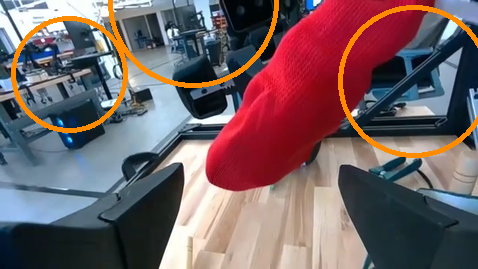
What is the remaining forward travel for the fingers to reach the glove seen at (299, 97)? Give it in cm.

2.3 cm

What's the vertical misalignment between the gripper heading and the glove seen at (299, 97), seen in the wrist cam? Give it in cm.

up: 3.3 cm

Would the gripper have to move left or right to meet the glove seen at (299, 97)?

right

